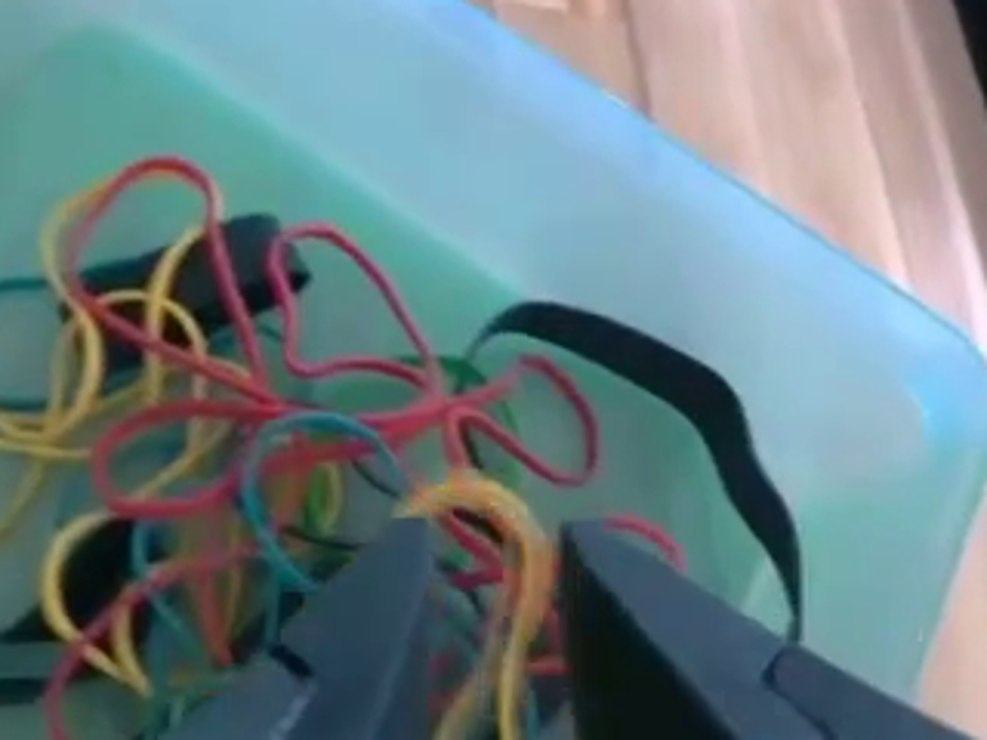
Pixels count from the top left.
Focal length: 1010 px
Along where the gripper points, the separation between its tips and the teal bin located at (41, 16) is 7.2 in.
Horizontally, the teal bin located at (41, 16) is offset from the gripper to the left.
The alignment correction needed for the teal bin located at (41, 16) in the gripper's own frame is 4.3 in left and 2.3 in up.
